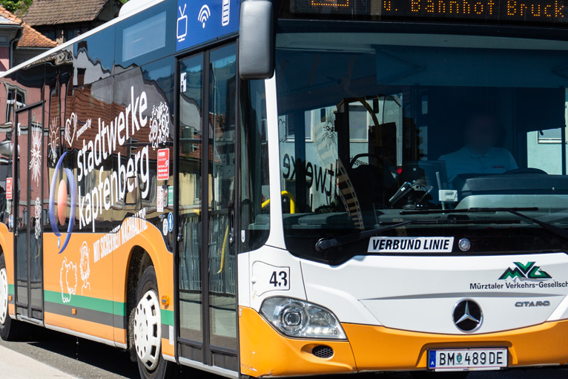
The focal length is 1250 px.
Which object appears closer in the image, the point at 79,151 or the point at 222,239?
the point at 222,239

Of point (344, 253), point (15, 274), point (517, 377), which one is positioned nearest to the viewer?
point (344, 253)

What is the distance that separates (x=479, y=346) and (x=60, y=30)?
6391 cm

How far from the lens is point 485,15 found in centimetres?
828

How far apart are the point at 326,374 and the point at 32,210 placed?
22.8 ft

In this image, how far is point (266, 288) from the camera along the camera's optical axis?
25.5ft

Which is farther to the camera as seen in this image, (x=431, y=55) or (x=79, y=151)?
(x=79, y=151)

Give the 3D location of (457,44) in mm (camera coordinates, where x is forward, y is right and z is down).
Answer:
(8162, 1147, -959)

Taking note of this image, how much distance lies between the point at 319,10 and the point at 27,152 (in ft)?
23.0

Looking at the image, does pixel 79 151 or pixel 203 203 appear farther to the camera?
pixel 79 151

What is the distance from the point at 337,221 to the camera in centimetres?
774

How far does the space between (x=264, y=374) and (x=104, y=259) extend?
12.5 feet

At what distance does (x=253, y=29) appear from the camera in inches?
293

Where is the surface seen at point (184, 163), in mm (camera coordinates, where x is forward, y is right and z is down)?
(9197, -734, -192)

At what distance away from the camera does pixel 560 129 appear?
822cm

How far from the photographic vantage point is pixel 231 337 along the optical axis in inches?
325

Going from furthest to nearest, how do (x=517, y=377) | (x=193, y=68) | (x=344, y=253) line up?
(x=517, y=377)
(x=193, y=68)
(x=344, y=253)

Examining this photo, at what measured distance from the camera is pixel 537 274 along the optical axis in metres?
8.03

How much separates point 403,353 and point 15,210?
315 inches

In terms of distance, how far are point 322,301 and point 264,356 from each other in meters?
0.51

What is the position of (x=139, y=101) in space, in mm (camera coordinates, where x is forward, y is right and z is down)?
(10360, -1197, -727)

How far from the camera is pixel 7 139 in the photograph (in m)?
15.2

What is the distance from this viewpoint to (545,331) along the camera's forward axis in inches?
319
